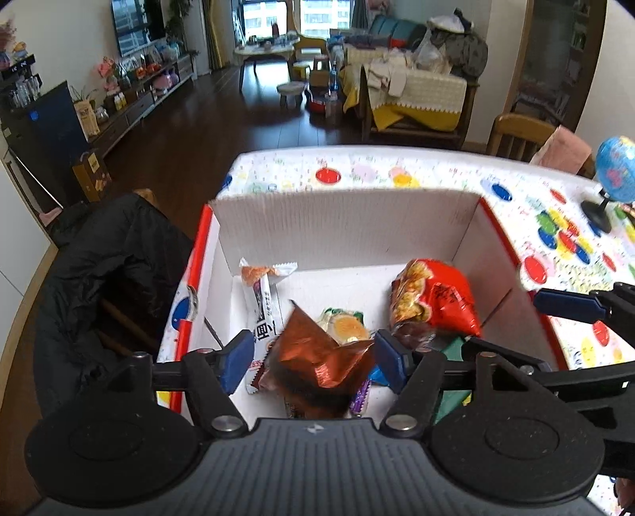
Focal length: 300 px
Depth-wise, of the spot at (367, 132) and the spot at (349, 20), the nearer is the spot at (367, 132).
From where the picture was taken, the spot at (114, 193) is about 1.67 m away.
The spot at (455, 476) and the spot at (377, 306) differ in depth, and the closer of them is the spot at (455, 476).
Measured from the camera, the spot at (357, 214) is 0.28 m away.
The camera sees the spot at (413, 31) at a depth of 2.03 m.
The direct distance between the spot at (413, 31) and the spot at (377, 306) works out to 2.94 m.
